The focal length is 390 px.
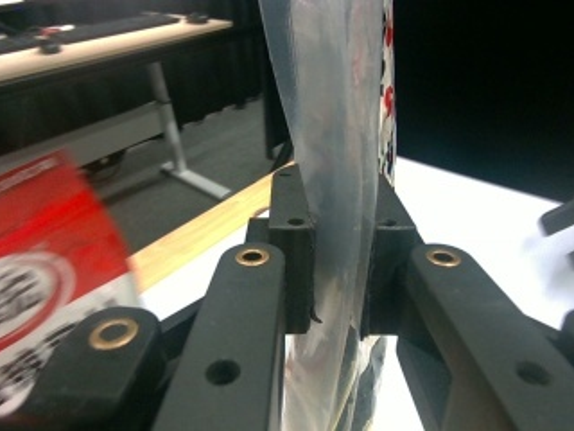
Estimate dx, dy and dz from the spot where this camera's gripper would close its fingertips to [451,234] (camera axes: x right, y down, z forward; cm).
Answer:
(19.5, 1.8, 37.4)

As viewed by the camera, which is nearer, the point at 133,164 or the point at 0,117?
the point at 0,117

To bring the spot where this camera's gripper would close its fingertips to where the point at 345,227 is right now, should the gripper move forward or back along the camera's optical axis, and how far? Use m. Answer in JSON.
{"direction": "back", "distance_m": 0.025}

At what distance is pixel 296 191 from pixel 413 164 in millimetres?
586

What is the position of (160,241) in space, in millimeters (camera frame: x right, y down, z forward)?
(-168, 35, 525)

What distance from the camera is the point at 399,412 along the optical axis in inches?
12.04

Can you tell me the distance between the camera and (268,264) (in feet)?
0.247

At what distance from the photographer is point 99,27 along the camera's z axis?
4.391ft

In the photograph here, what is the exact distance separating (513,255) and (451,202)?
0.126m

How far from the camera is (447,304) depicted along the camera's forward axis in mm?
64

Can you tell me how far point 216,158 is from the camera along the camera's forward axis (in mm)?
2049

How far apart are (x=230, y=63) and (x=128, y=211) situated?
3.712ft

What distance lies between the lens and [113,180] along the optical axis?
6.490 ft

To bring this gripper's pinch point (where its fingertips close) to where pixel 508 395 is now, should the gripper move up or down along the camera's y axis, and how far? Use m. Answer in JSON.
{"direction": "down", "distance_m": 0.016}

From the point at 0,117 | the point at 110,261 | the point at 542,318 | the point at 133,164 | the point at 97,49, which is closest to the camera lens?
the point at 110,261

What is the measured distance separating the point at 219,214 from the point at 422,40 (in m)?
0.461

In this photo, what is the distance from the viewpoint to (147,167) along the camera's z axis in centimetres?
206.7

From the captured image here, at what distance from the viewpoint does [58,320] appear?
25.4cm

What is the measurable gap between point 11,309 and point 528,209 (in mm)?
570

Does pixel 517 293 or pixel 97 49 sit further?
pixel 97 49

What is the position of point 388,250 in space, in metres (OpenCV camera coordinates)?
(0.023, 0.008, 0.085)

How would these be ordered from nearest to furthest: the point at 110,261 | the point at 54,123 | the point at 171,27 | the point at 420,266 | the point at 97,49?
the point at 420,266 → the point at 110,261 → the point at 97,49 → the point at 171,27 → the point at 54,123

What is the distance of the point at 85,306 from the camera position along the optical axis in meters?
0.260

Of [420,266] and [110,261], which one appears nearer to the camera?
[420,266]

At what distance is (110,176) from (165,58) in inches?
40.07

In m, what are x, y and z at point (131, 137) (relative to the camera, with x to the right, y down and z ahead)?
(-0.713, -0.360, 1.809)

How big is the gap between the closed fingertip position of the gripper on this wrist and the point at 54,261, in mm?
197
